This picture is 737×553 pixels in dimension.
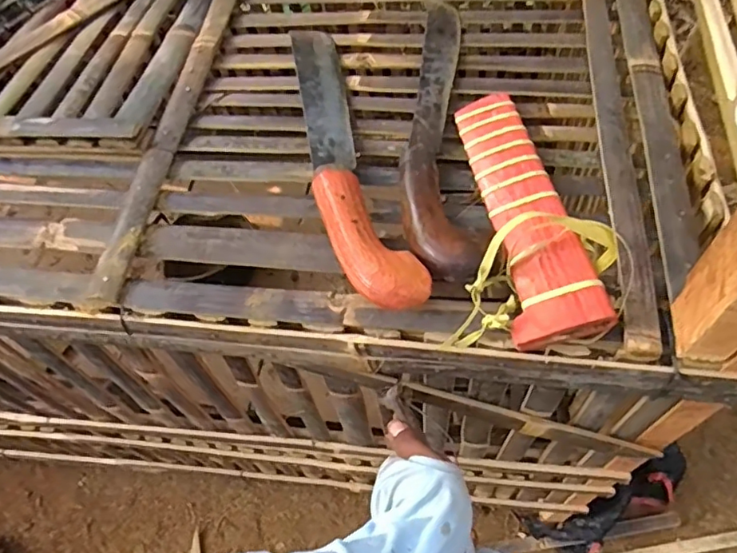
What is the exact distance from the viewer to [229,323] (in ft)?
1.532

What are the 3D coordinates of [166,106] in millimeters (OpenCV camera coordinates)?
(-208, -175, 584)

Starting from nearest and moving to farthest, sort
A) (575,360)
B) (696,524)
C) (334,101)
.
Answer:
1. (575,360)
2. (334,101)
3. (696,524)

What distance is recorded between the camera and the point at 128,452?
3.289 feet

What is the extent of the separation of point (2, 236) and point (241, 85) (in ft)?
0.910

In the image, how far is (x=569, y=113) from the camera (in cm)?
55.9

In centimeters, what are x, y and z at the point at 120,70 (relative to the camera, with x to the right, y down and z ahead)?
(-27.1, -22.4, 61.8)

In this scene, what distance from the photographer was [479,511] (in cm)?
116.5

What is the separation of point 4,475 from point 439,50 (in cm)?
130.5

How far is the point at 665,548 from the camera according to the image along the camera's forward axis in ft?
3.609

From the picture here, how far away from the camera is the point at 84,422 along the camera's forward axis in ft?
2.613

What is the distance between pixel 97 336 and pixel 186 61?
1.029 feet

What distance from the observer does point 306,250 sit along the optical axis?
1.599 feet

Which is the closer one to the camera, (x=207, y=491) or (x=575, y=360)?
(x=575, y=360)

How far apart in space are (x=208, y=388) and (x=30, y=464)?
0.909 m

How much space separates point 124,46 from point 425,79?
1.133 feet

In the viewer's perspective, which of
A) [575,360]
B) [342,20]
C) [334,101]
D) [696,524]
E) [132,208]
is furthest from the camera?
[696,524]

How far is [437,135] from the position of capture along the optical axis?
0.534 meters

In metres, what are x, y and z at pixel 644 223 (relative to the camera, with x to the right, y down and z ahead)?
(0.234, -0.045, 0.480)

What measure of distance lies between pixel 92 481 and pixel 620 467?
1.094 m

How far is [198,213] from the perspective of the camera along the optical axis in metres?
0.522

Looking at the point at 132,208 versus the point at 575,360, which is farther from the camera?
the point at 132,208
